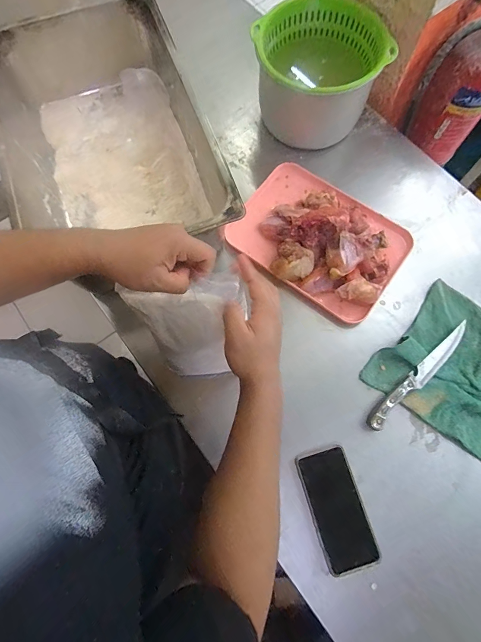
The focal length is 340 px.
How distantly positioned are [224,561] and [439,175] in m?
0.74

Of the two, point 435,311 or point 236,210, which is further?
point 435,311

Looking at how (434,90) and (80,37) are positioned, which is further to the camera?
(80,37)

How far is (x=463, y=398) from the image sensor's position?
54.2cm

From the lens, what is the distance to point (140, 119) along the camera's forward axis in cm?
68.0

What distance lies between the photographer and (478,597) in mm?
525

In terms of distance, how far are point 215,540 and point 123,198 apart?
23.80 inches

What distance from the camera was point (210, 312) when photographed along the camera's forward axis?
439 millimetres

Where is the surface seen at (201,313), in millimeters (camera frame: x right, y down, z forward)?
(-50, -10, 440)

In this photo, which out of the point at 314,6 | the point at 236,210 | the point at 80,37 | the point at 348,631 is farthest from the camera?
the point at 80,37

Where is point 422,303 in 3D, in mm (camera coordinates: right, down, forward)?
(326, -31, 605)

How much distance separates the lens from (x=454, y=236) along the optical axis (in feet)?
2.08

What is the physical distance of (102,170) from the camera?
0.67 metres

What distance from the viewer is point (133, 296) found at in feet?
1.43

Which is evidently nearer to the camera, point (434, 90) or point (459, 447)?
point (459, 447)

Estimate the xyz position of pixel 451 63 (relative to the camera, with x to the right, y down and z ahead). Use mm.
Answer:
(380, -463, 607)

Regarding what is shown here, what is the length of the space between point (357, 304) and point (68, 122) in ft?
2.33

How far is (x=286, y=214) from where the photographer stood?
2.013ft

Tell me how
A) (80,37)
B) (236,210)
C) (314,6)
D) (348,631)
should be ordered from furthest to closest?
(80,37) → (314,6) → (348,631) → (236,210)

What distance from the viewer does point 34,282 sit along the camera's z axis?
1.141 feet

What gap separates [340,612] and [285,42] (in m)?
1.06

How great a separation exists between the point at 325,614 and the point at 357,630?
0.07 metres

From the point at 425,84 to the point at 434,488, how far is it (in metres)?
0.72
